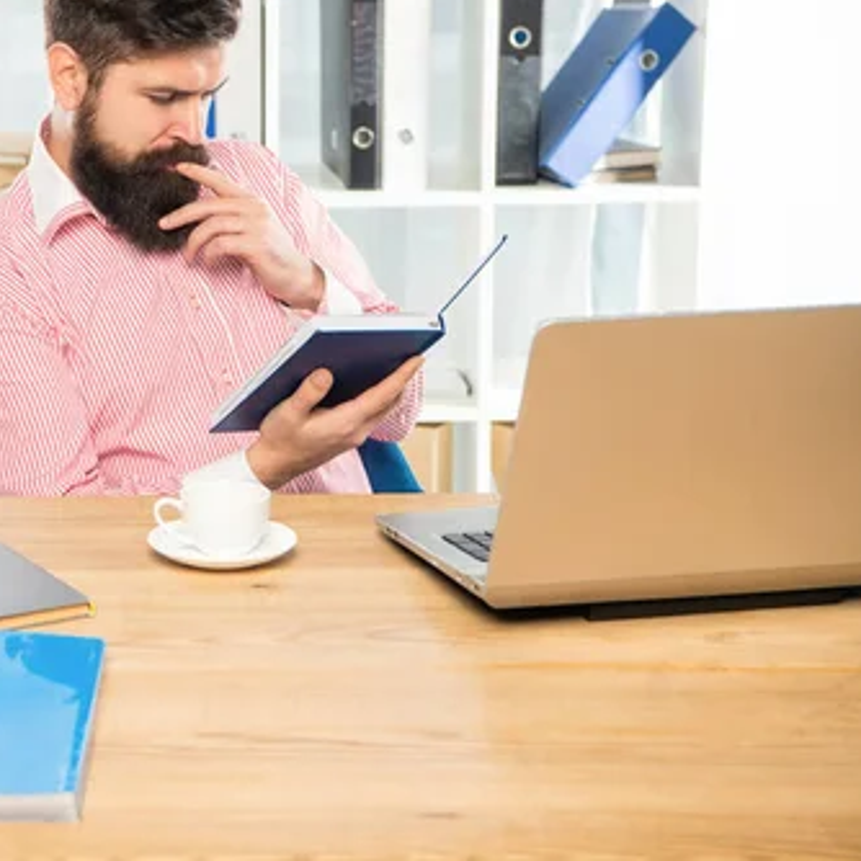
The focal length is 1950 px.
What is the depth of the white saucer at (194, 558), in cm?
178.2
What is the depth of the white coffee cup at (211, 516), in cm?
176.8
